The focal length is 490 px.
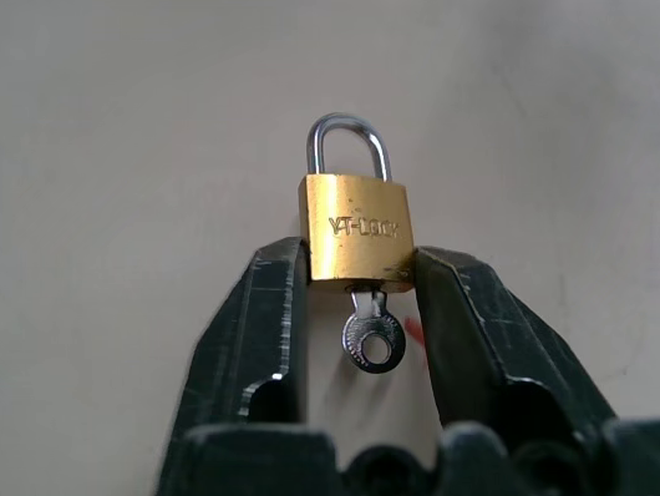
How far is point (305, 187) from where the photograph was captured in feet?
0.35

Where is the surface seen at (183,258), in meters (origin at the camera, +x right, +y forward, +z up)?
(-0.032, 0.108, -0.002)

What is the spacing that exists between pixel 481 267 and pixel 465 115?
82mm

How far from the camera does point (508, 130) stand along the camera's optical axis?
15.4 cm

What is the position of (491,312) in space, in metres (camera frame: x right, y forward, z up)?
(0.024, 0.073, -0.009)

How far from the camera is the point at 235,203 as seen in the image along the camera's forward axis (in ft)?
0.37

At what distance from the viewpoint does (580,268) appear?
0.14 m

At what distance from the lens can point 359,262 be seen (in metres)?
0.10

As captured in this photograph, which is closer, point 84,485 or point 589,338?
point 84,485

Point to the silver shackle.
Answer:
(348, 136)

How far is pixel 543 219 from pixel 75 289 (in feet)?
0.40

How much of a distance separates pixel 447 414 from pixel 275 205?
5.8cm

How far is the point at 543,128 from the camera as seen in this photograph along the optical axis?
0.520ft

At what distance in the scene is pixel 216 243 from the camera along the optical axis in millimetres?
109

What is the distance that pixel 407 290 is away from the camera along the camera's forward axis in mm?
110

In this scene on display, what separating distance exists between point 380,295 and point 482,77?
0.314 feet

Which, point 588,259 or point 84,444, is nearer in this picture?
point 84,444

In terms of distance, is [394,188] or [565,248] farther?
[565,248]
